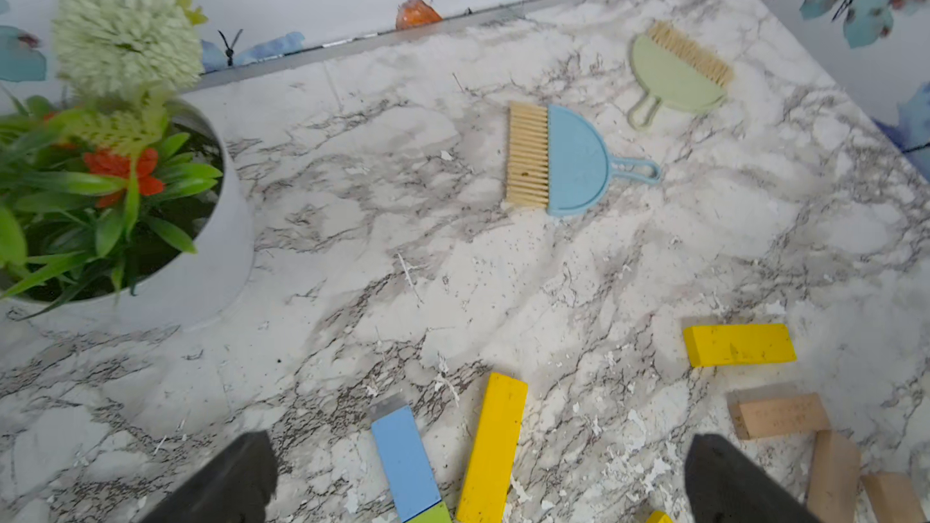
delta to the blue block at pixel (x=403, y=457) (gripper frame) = left 4.8 centimeters, down 18.3 centimeters and forward 12.5 centimeters
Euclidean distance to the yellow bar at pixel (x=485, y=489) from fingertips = 23.1 centimeters
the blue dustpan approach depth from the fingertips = 33.6 centimeters
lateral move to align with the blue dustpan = right 10.6 centimeters
